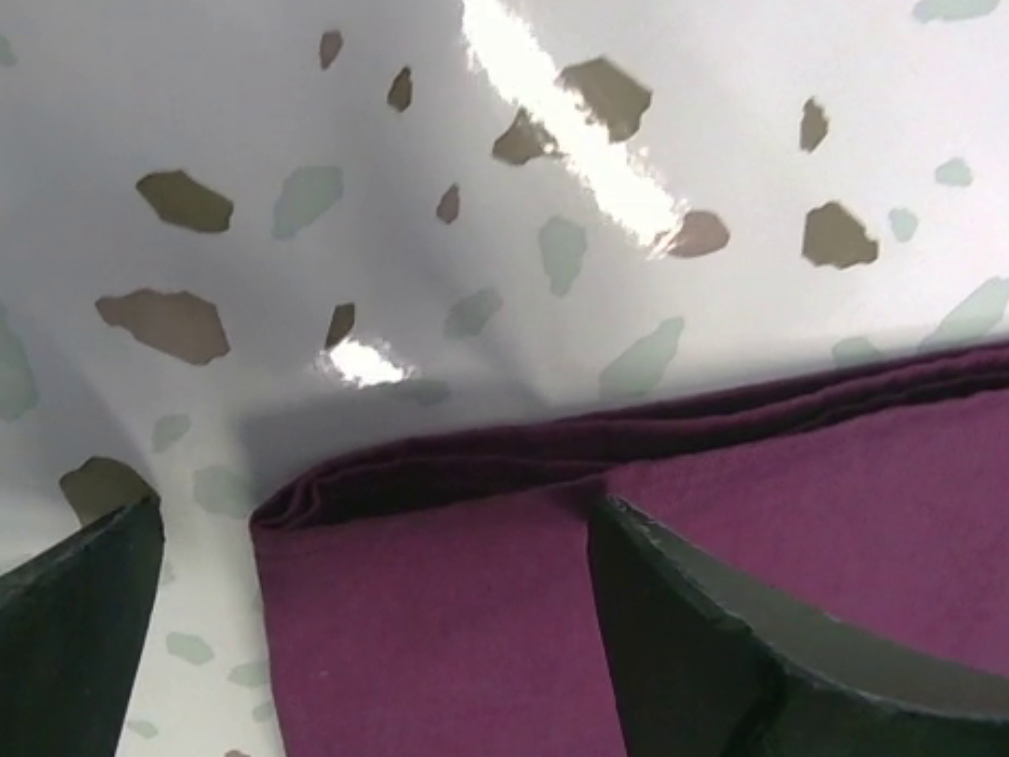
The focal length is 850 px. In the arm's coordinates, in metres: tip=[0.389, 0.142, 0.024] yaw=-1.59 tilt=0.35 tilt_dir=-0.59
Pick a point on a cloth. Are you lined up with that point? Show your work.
Cloth: at (915, 494)
Where the gripper would land: (369, 482)
Offset right in the picture ≈ 0.121 m
Offset up in the picture ≈ -0.021 m
Picture right, in the arm's axes = (cos(yaw), sin(yaw)) = (cos(-1.59), sin(-1.59)) = (-0.019, -1.000)
Picture up, in the arm's axes = (-sin(yaw), cos(yaw)) = (1.000, -0.019)
Move = offset right × picture right + offset up × picture up = 0.121 × (-0.019, -1.000) + (-0.021) × (1.000, -0.019) = (-0.023, -0.121) m
New position = tip + move = (0.389, 0.142) + (-0.023, -0.121) = (0.366, 0.021) m
Length of the move = √((-0.023)² + (-0.121)²) = 0.123 m
Lined up (within 0.02 m)? 0.123 ≥ 0.02, so no
